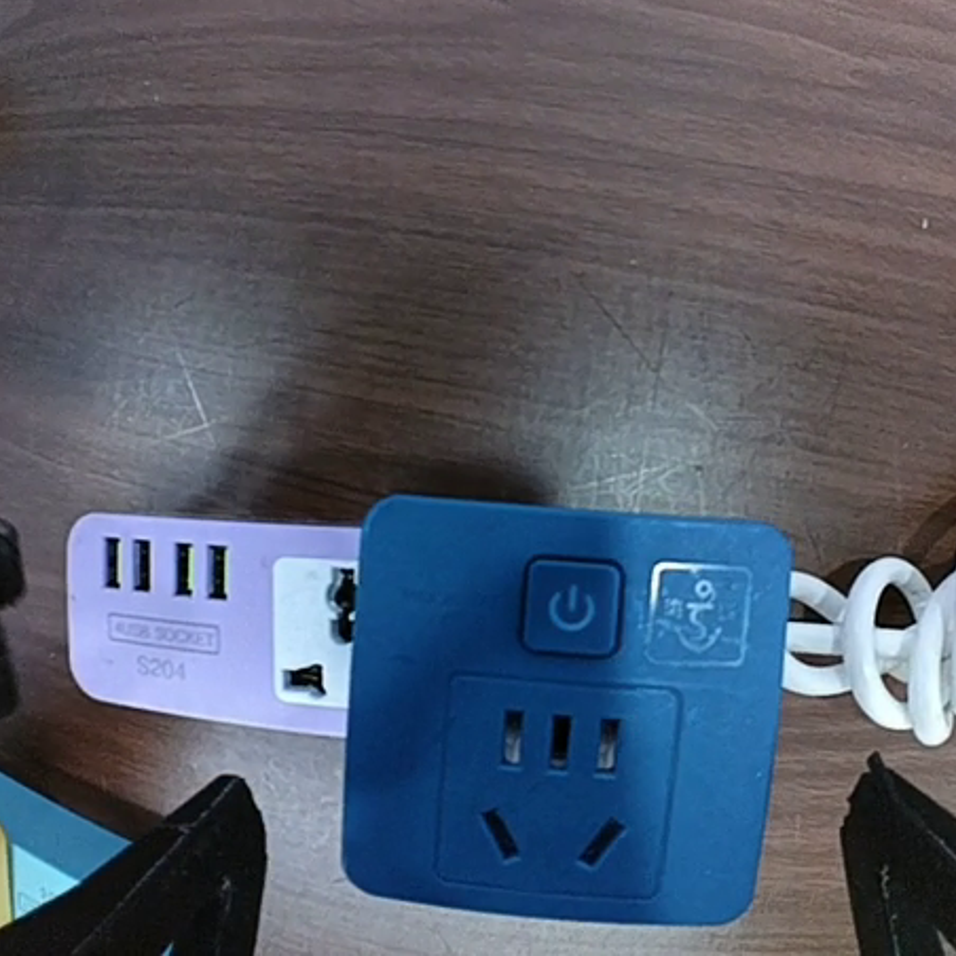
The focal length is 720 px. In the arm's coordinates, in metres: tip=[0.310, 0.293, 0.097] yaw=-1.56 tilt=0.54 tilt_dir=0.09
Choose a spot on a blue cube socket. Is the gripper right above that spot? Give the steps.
Blue cube socket: at (567, 671)
Going straight down, the gripper lands at: (554, 828)
Gap right in the image ≈ 0.002 m
Gap up in the image ≈ 0.025 m
Image right, in the arm's axes = (cos(yaw), sin(yaw)) = (cos(-1.56), sin(-1.56)) = (0.011, -1.000)
Image up, in the arm's axes = (-sin(yaw), cos(yaw)) = (1.000, 0.011)
Move = gap right * image right + gap up * image up = 0.002 * (0.011, -1.000) + 0.025 * (1.000, 0.011) = (0.025, -0.002) m
New position = tip + move = (0.310, 0.293) + (0.025, -0.002) = (0.335, 0.291) m
Length of the move = sqrt(0.025^2 + (-0.002)^2) = 0.025 m
Lined up (within 0.02 m)? 0.025 >= 0.02, so no
